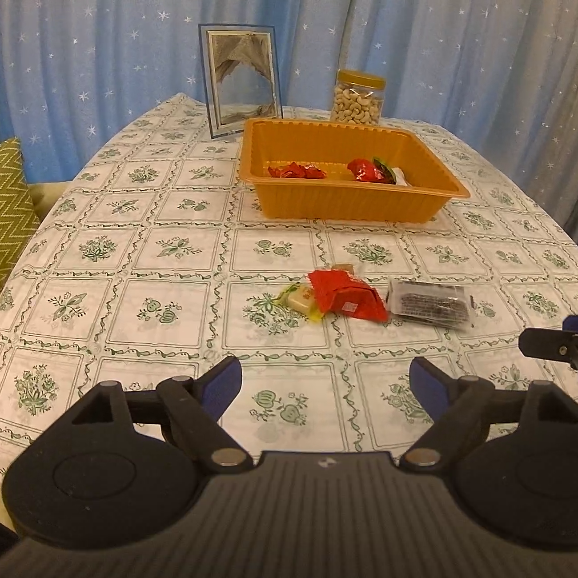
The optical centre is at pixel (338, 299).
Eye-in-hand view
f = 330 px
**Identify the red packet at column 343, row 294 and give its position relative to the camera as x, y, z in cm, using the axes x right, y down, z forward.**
(1.4, 1.0, 27.2)

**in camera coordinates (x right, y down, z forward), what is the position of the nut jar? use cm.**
(5.9, -33.8, 55.5)

